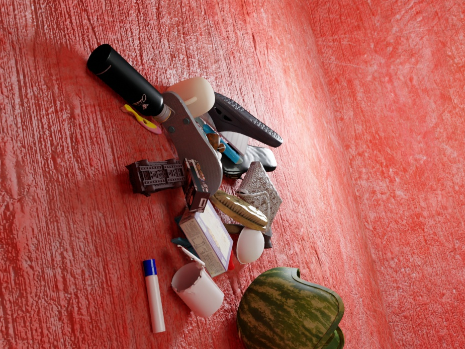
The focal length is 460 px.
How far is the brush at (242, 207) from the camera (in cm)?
121.5
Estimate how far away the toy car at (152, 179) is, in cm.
93.4
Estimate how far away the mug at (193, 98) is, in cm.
112.6
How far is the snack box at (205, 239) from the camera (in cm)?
103.5
